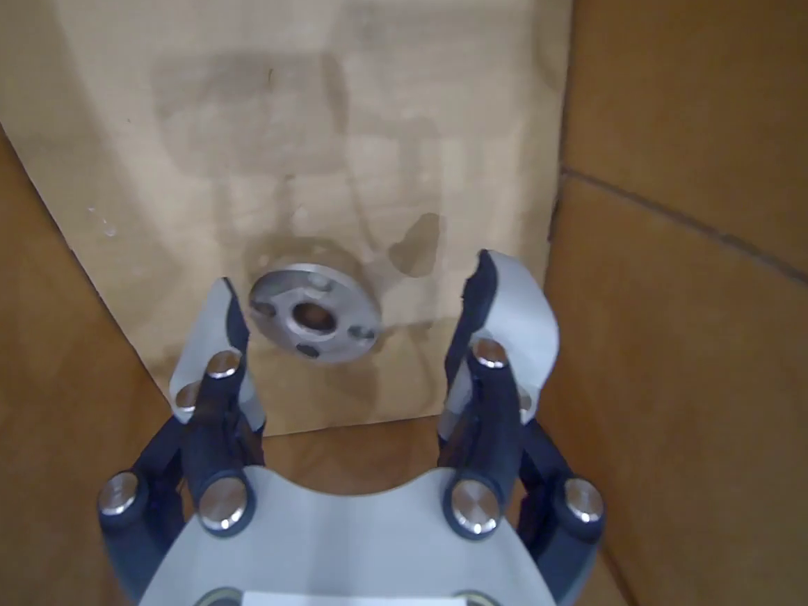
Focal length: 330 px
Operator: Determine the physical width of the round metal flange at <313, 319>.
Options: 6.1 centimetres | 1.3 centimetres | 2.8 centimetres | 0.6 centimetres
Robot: 6.1 centimetres
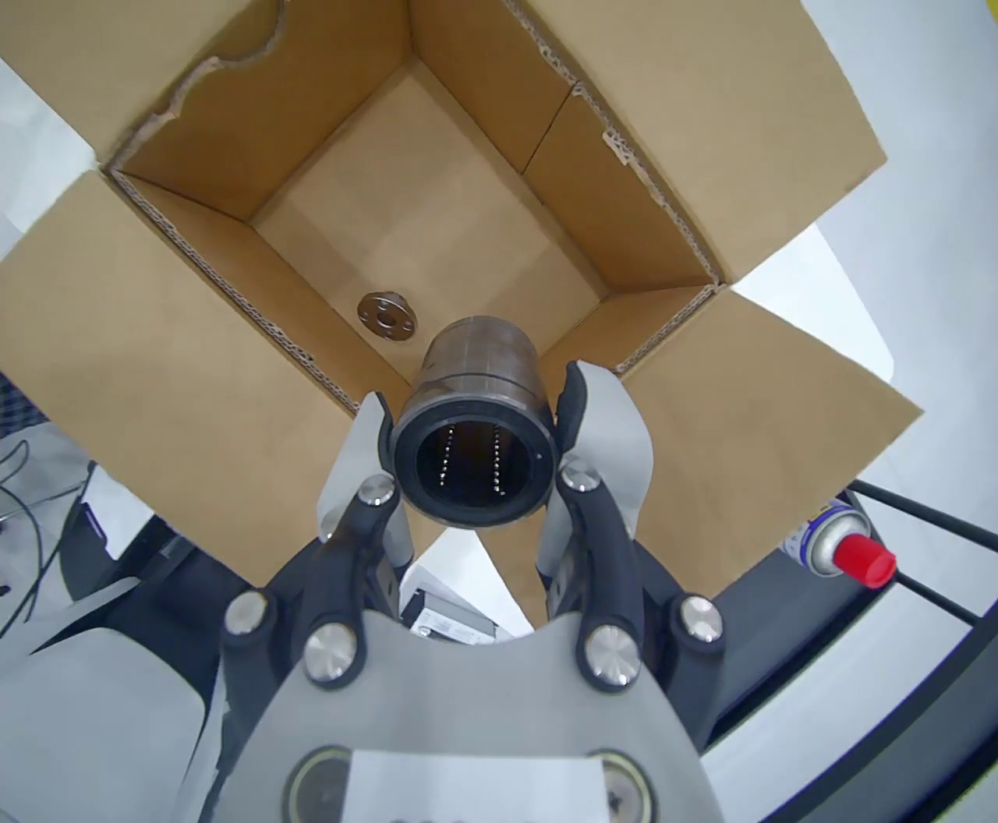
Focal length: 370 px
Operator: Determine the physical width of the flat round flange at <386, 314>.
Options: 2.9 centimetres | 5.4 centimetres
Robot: 5.4 centimetres
